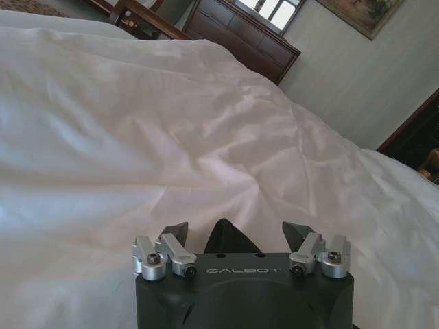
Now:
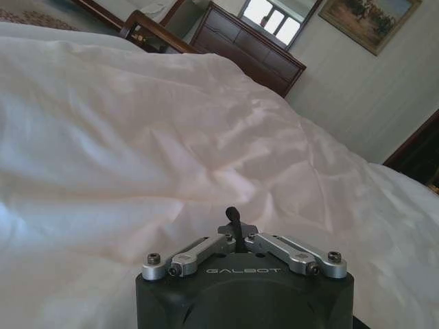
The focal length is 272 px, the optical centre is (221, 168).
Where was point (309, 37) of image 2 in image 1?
[303, 21]
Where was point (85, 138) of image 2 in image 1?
[64, 126]
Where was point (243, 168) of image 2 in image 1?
[229, 154]
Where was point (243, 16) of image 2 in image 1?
[236, 0]
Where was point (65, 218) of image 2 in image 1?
[44, 205]
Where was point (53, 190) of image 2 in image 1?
[32, 178]
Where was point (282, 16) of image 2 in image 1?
[277, 0]
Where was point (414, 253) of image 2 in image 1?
[398, 236]
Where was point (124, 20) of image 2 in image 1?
[113, 5]
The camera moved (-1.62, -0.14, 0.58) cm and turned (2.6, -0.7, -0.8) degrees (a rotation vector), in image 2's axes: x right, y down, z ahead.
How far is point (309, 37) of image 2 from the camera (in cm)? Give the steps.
In image 1: (303, 21)
Lens distortion: small
With the camera's turn undone = (303, 21) rotated by (-2.6, 0.7, 0.8) degrees = (307, 37)
Parallax in x = 307 - 309 = -2 px, too small to triangulate
Depth ≈ 302.5 cm
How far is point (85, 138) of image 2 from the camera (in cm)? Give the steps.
In image 1: (64, 126)
Lens distortion: small
With the camera's turn undone = (64, 126) rotated by (-2.6, 0.7, 0.8) degrees = (70, 137)
Parallax in x = 70 - 85 = -15 px
Pixels from centre = 70 - 221 = -151 px
Depth = (focal length * move right - pixels from centre * move ahead) / parallax = (272 * (-1.62) - (-151) * 0.58) / (-15) = (-440.64 - (-87.58)) / (-15) = -353.06 / (-15) = 23.5 cm
